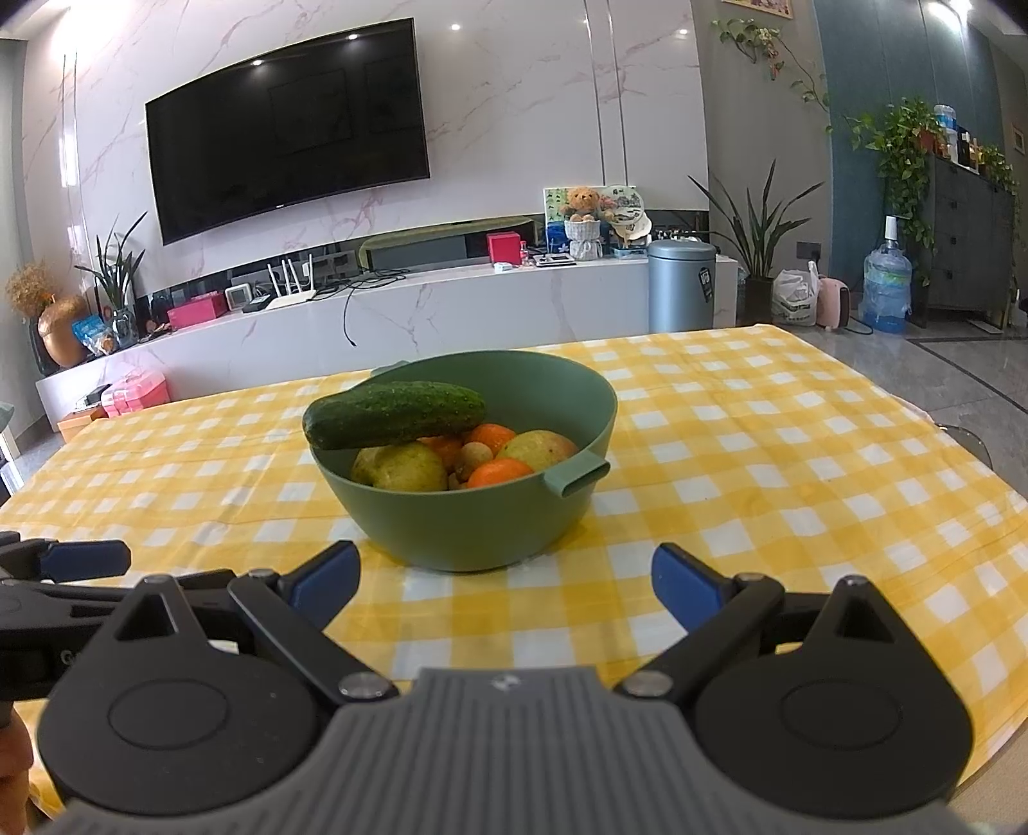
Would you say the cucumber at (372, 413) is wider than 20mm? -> Yes.
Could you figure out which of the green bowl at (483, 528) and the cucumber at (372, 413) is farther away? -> The cucumber.
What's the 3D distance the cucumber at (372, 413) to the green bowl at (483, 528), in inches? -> Roughly 3.8in.
